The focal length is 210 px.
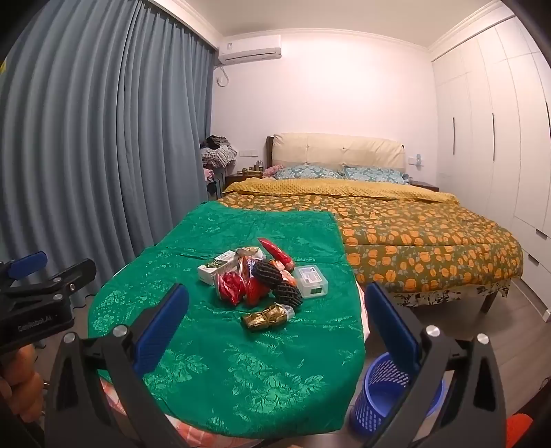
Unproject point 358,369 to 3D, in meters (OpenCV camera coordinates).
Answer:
(0.136, 0.230, 0.270)

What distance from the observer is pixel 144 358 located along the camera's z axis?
0.06 metres

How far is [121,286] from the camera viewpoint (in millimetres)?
445

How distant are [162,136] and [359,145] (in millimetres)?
2129

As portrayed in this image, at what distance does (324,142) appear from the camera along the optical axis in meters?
2.32

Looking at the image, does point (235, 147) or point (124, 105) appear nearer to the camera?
point (124, 105)

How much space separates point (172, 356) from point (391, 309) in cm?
34.9

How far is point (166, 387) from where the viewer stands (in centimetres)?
21.9

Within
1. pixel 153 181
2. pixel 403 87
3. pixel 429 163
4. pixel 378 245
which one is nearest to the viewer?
pixel 378 245

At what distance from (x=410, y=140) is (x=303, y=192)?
6.597 ft

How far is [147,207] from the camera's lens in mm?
1586

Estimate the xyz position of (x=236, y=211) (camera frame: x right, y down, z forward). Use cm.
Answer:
(-18.8, -8.3, 102.6)

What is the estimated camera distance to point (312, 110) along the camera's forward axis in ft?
7.70

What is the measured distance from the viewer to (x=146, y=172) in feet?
4.96

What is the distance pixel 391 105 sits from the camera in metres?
2.10

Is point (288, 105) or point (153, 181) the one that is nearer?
point (153, 181)

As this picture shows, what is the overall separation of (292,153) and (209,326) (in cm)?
234.8

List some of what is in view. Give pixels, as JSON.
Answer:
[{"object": "blue bin", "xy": [382, 399]}]
